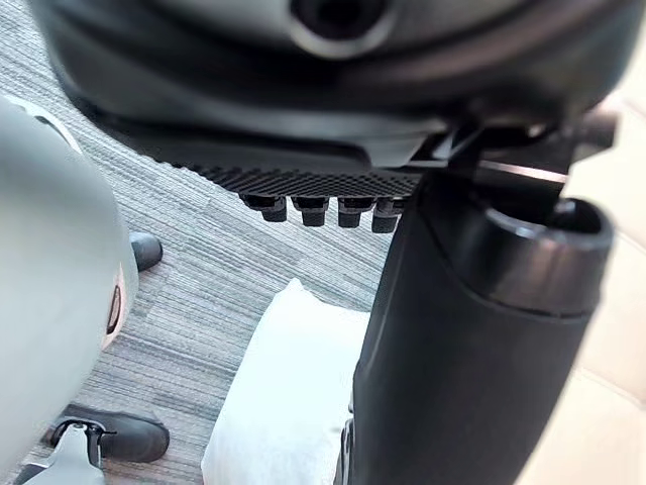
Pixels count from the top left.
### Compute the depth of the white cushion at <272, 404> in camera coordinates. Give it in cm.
Somewhere near 38.6 cm.

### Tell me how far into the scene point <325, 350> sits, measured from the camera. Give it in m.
About 0.367 m from the camera.

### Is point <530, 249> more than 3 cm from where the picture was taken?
yes

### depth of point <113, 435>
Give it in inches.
Point <113, 435> sits about 17.8 in away.

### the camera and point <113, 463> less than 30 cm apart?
no

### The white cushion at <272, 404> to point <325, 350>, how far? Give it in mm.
I'd say 104 mm.

